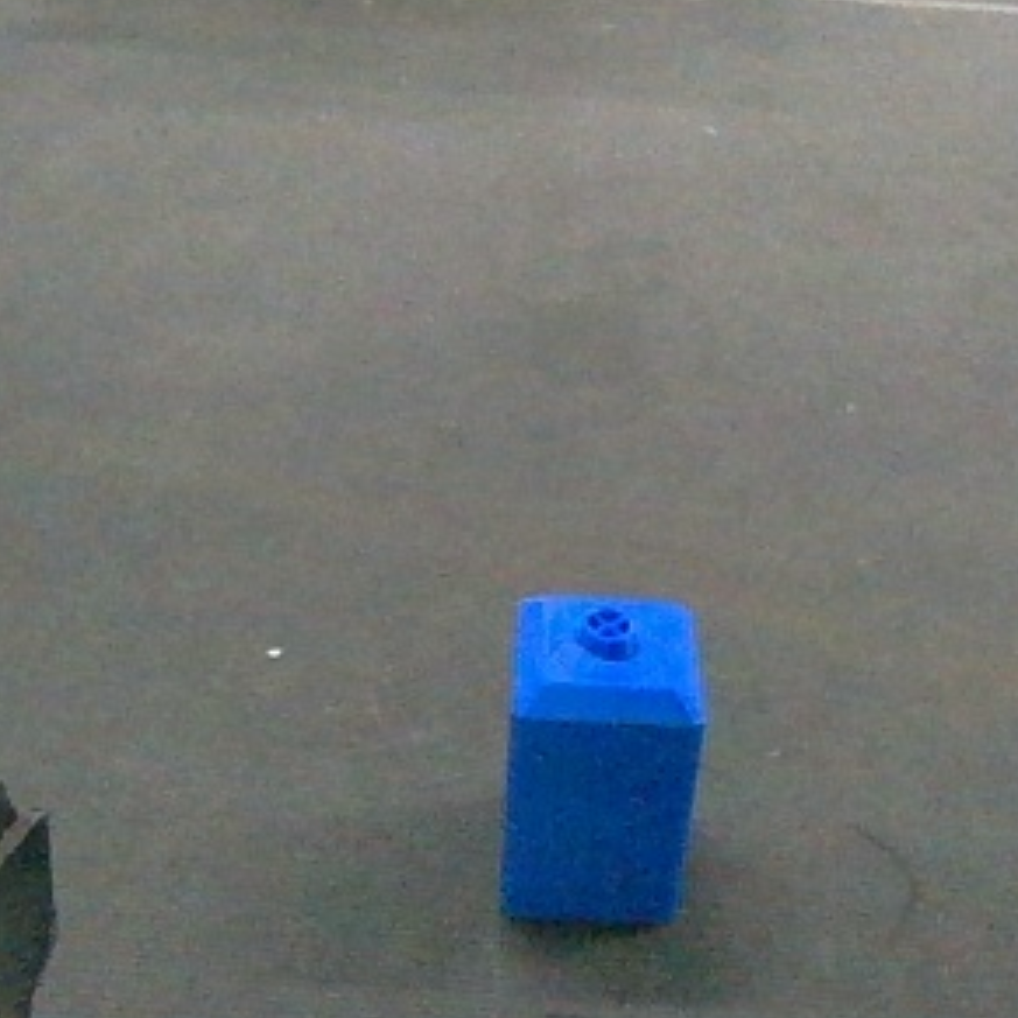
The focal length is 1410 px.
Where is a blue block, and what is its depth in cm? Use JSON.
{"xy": [610, 701], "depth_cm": 32.2}
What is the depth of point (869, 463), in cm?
56.6
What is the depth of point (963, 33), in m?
1.25
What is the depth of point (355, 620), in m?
0.46
